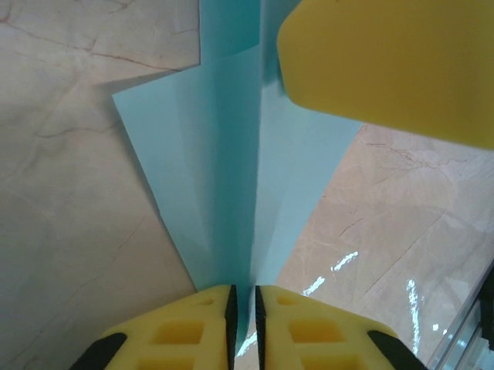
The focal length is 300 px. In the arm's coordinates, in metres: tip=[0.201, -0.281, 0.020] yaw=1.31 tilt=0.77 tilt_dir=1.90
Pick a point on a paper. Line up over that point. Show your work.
Paper: pixel (239, 162)
Going straight down, the gripper lands at: (236, 295)
Gap right in the image ≈ -0.001 m
Gap up in the image ≈ 0.042 m
Image right, in the arm's axes = (cos(yaw), sin(yaw)) = (cos(1.31), sin(1.31)) = (0.258, 0.966)
Image up, in the arm's axes = (-sin(yaw), cos(yaw)) = (-0.966, 0.258)
Move = gap right × image right + gap up × image up = -0.001 × (0.258, 0.966) + 0.042 × (-0.966, 0.258) = (-0.041, 0.010) m
Target = tip + move = (0.201, -0.281) + (-0.041, 0.010) = (0.160, -0.271) m
Length of the move = √((-0.041)² + 0.010²) = 0.042 m
Lined up to begin with (within 0.02 m)? 0.042 ≥ 0.02, so no
